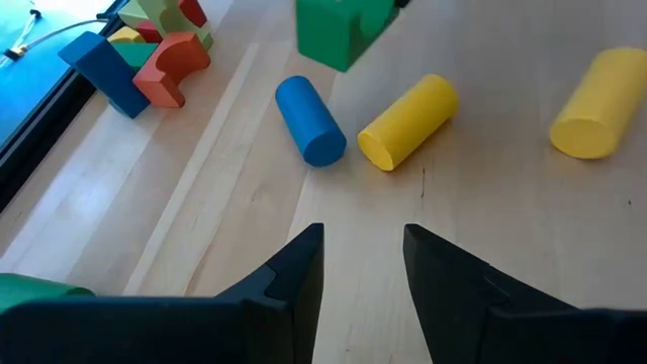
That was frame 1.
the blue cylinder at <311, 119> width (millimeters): 28
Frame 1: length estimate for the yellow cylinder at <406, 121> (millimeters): 66
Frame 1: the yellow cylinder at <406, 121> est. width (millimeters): 28
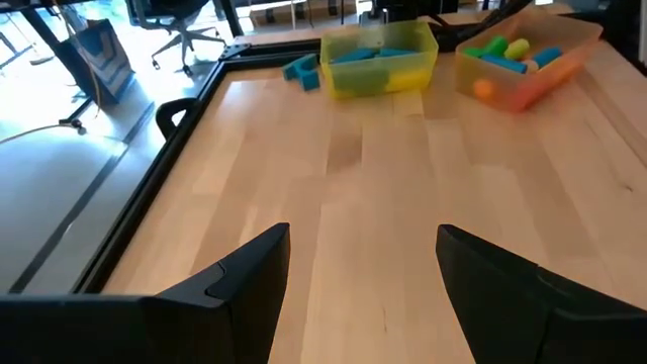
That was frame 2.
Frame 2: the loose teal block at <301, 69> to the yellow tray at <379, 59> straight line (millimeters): 168
